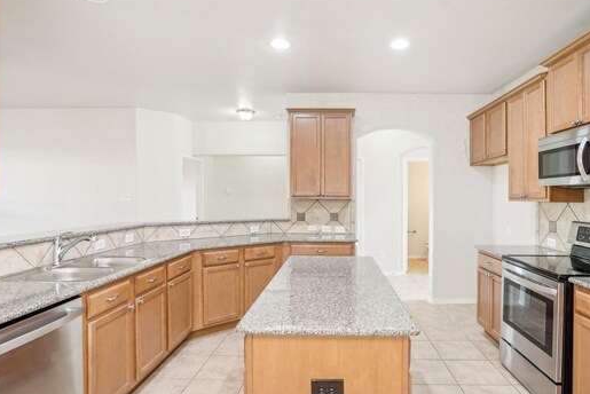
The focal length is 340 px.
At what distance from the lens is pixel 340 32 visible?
104 inches

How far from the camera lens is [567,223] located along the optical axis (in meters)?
2.75

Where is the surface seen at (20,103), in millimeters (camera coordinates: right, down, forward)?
(-3733, -1280, 4954)

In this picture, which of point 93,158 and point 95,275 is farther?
point 93,158

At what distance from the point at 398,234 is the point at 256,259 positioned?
2.90 m

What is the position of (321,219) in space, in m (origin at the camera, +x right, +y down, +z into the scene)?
(0.34, 0.28, 4.27)

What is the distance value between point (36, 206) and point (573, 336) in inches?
250

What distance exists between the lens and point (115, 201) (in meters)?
5.17

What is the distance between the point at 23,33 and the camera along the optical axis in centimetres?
286

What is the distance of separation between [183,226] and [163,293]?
1124 mm

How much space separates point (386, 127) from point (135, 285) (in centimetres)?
320

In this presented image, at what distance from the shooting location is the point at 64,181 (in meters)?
5.21

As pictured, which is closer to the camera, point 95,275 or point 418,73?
point 95,275

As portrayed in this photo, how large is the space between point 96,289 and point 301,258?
1.29 metres

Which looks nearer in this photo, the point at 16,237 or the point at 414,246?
the point at 16,237

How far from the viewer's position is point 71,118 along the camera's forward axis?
17.0 ft

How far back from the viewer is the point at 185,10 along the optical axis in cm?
242

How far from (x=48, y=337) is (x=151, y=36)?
2241mm

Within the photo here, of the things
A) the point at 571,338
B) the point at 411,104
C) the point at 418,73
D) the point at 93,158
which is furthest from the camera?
the point at 93,158

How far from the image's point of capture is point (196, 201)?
650 centimetres

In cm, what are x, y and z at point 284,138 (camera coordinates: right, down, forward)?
(-16, -103, 599)

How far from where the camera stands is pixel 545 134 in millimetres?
2546

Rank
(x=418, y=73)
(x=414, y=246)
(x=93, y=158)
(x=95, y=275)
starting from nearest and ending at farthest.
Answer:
1. (x=95, y=275)
2. (x=418, y=73)
3. (x=93, y=158)
4. (x=414, y=246)
